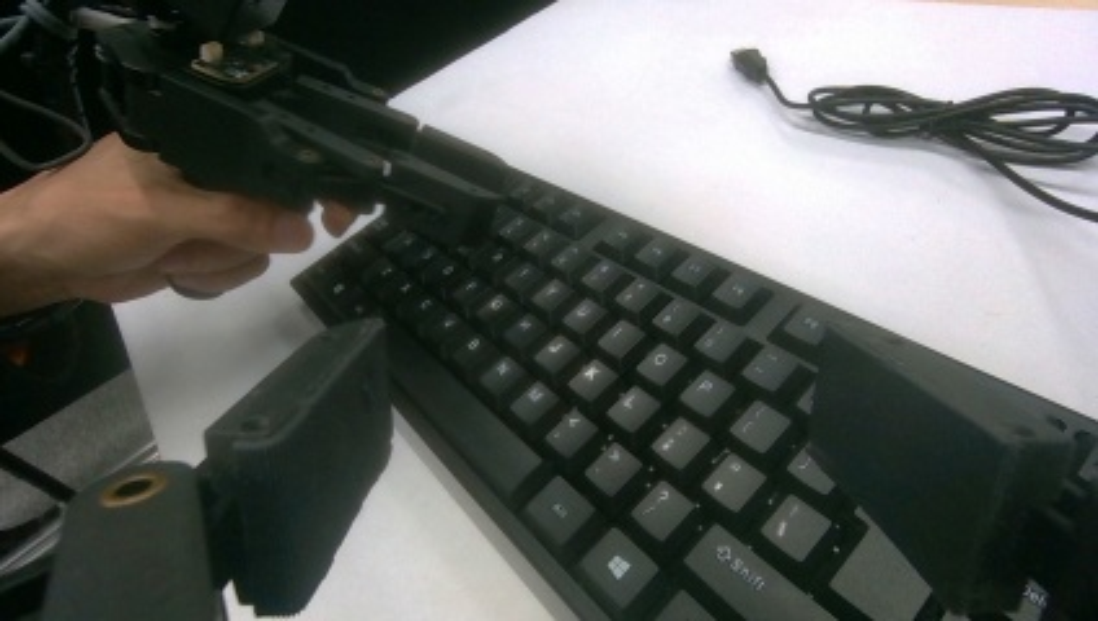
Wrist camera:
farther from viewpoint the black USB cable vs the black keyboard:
The black USB cable.
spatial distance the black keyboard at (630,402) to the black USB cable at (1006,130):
21 cm.
